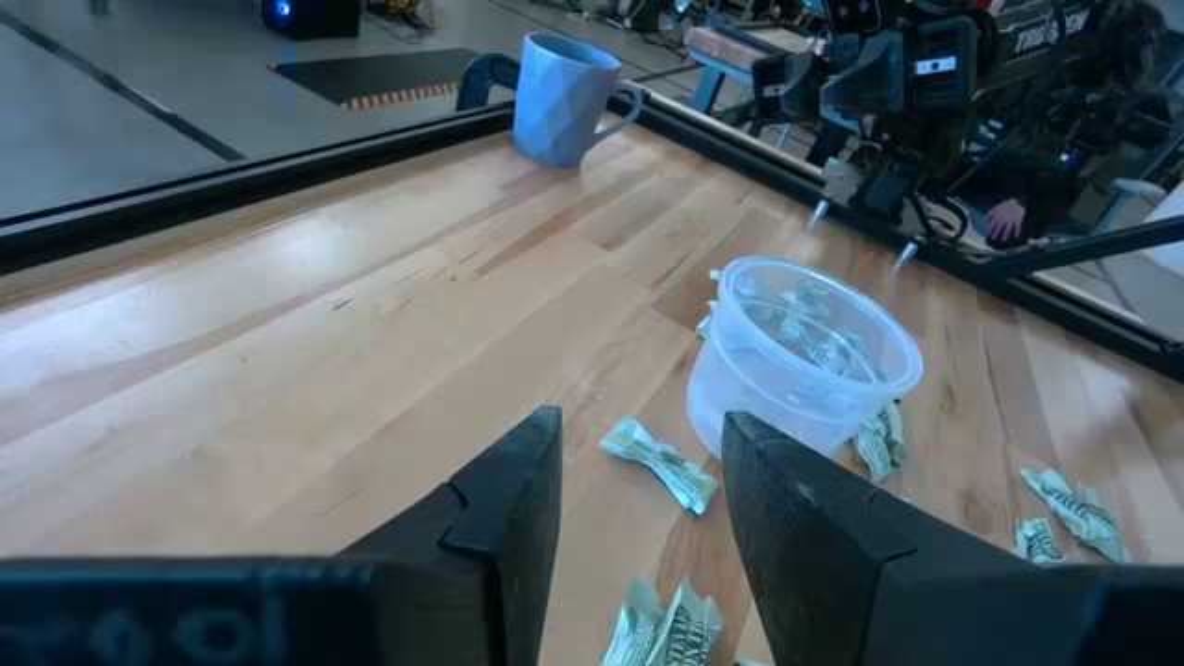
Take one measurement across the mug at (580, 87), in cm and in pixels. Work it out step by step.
Physical size ≈ 11.8 cm
Edge pixels: (568, 165), (587, 45)
Size in the image = sqrt((587 - 568)^2 + (165 - 45)^2) = 121 px
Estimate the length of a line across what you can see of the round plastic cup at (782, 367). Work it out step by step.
Physical size ≈ 9.1 cm
Edge pixels: (704, 344), (888, 399)
Size in the image = sqrt((888 - 704)^2 + (399 - 344)^2) = 192 px
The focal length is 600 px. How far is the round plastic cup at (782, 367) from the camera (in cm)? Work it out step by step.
Distance = focal length * physical size / size in the image = 600 * 9.1 / 192 = 28.4 cm
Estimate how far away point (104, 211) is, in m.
0.311
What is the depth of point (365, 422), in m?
0.274
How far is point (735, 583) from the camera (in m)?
0.263
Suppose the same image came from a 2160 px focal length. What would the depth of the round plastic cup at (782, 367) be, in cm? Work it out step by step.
Distance = focal length * physical size / size in the image = 2160 * 9.1 / 192 = 102.4 cm
